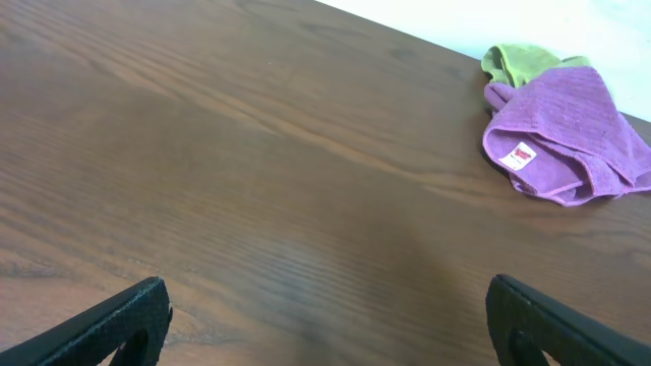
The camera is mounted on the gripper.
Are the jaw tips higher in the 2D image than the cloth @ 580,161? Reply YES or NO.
NO
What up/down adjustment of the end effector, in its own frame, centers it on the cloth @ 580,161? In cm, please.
down 4.5 centimetres
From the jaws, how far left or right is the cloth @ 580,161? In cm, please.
right 25.5 centimetres
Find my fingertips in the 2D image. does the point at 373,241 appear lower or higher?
higher
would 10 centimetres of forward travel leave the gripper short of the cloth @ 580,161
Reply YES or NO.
YES
